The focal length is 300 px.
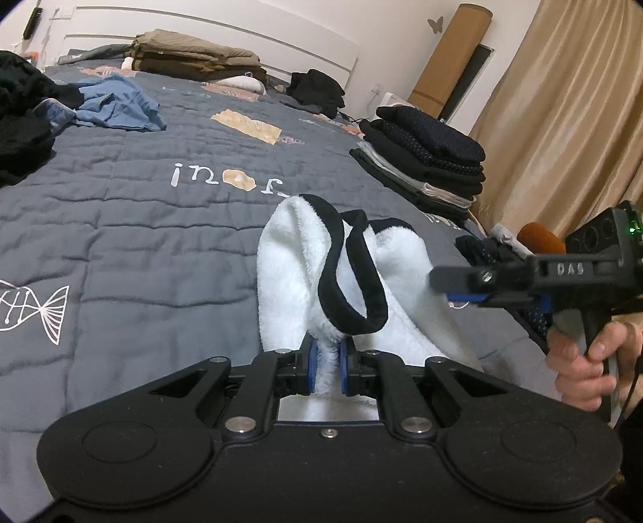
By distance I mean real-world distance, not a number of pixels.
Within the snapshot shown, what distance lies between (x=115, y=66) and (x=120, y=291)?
49.99 inches

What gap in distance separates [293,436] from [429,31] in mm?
2374

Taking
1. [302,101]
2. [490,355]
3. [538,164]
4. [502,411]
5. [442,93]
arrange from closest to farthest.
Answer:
[502,411] < [490,355] < [538,164] < [302,101] < [442,93]

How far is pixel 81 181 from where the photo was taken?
266 mm

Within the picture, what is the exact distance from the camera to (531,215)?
125.1 centimetres

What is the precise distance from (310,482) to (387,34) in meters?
2.14

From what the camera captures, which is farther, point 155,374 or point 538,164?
point 538,164

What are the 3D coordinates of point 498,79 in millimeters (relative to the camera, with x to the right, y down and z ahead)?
(1030, -1136, 1363)

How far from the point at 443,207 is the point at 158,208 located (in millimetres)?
688

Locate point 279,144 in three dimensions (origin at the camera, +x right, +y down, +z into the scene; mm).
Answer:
(-125, -302, 705)

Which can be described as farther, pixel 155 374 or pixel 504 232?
pixel 504 232

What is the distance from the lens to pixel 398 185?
0.74 metres

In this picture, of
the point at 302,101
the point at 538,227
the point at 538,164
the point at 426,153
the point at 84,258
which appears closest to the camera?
the point at 84,258

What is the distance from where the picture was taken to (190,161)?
421 millimetres

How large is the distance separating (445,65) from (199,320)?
2.09 m

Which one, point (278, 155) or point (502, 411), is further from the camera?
point (278, 155)

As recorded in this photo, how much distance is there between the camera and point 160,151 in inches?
16.12

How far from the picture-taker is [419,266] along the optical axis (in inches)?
7.14

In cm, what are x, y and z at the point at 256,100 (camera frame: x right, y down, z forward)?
(-31.0, -69.6, 111.0)

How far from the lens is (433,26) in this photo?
154.6 cm

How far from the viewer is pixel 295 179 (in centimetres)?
54.2

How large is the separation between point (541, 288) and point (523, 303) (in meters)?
0.05

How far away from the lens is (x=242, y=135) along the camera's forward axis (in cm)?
64.5
